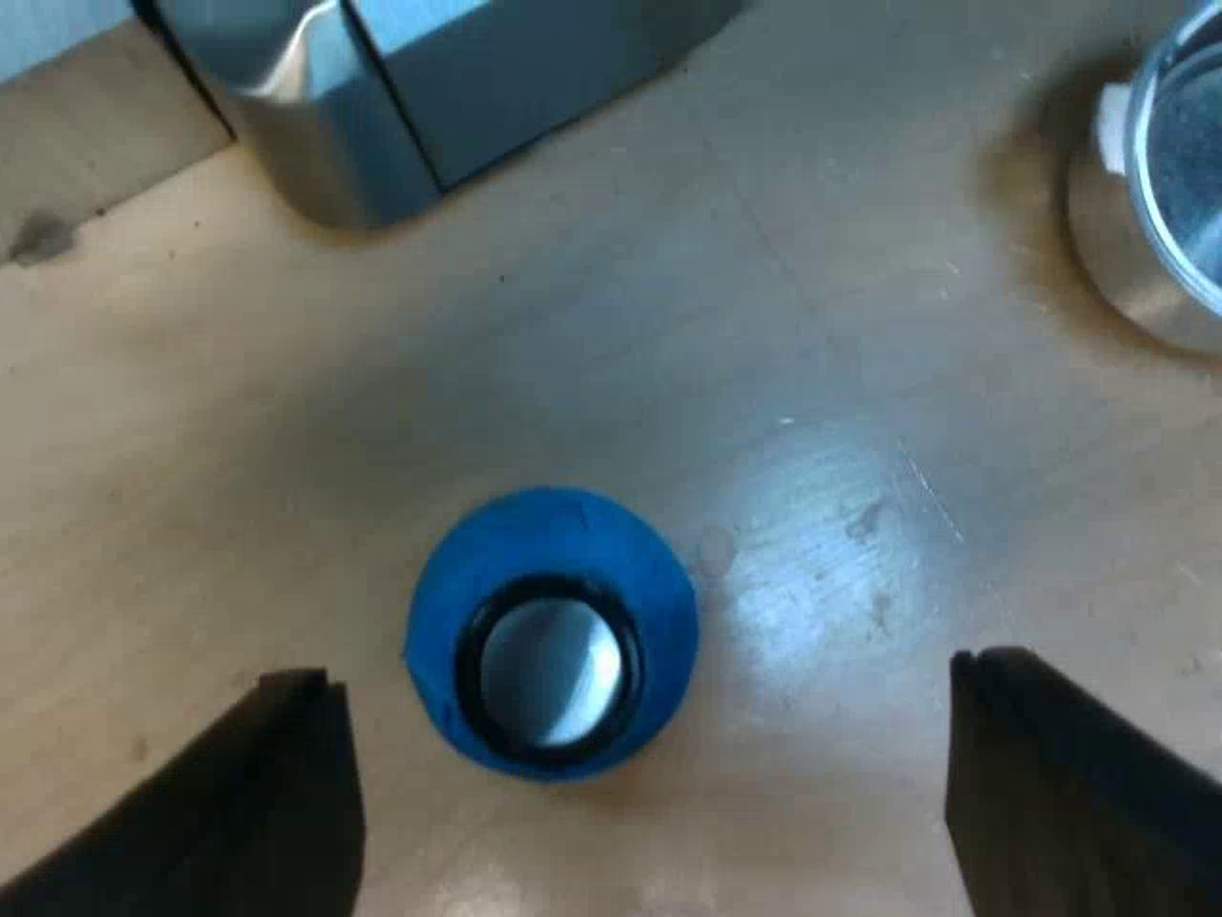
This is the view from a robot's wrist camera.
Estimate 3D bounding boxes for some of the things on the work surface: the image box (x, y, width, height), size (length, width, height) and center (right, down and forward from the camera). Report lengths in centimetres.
blue round tamper: [403, 489, 296, 290], [4.9, 4.3, 7.1], [-0.8, 2.5, 17.7] cm

